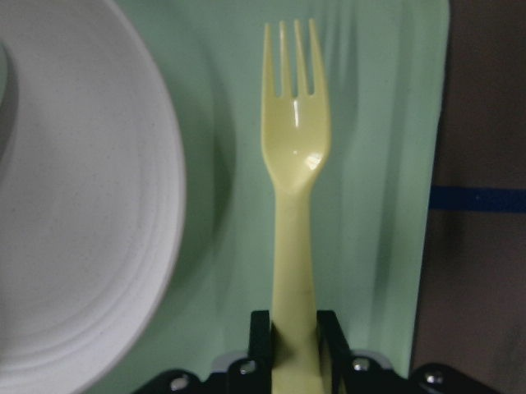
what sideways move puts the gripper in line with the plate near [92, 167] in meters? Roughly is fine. Looks like 0.09 m to the left.
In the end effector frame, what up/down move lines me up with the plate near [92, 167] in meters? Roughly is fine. 0.07 m up in the wrist view.
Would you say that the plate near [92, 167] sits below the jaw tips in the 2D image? No.
